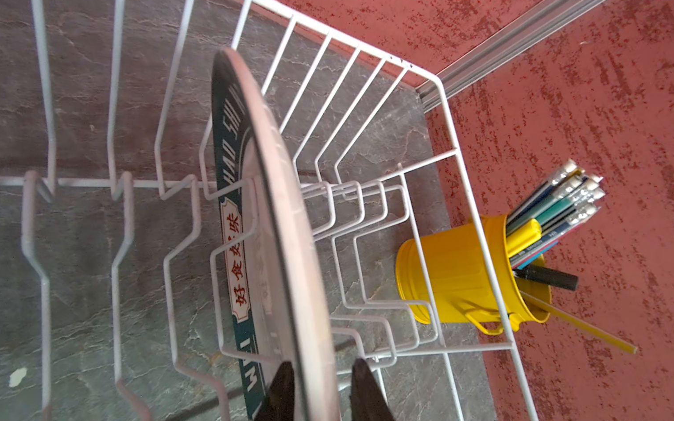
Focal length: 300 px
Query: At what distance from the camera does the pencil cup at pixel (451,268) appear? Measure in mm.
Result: Roughly 290 millimeters.
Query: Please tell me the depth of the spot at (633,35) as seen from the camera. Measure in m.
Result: Roughly 0.376 meters.
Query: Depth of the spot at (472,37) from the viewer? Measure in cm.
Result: Roughly 45.7 centimeters.
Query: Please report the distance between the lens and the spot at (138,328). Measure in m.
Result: Roughly 0.166 meters.
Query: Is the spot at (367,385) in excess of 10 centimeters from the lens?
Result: No.
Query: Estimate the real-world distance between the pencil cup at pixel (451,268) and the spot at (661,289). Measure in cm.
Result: Roughly 26.1 centimeters.
